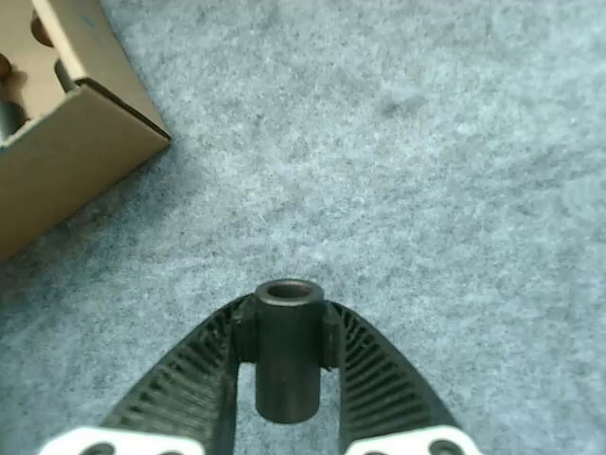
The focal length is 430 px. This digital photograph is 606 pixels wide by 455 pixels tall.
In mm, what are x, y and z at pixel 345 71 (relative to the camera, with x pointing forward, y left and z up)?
(164, -12, 60)

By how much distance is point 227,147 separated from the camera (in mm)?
169

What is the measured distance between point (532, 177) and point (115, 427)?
138 millimetres

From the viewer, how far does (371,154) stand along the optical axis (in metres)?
0.16

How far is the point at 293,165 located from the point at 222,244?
4.0 centimetres

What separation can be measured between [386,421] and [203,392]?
36 millimetres

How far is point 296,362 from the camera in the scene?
0.11 metres

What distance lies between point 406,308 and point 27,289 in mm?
155

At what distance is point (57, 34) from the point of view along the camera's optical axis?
0.13 metres

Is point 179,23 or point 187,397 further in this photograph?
point 179,23

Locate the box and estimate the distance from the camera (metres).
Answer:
(76, 141), 0.144 metres

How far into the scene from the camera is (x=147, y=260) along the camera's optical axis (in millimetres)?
169

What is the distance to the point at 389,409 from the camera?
0.272ft

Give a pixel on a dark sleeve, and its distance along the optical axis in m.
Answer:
[288, 351], 0.111 m

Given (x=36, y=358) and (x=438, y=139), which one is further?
(x=36, y=358)

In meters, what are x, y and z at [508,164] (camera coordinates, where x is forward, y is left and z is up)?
(0.146, -0.066, 0.021)

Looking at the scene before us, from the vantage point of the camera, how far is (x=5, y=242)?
6.63 inches

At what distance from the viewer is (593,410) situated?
0.424ft

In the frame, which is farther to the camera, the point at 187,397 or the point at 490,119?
the point at 490,119
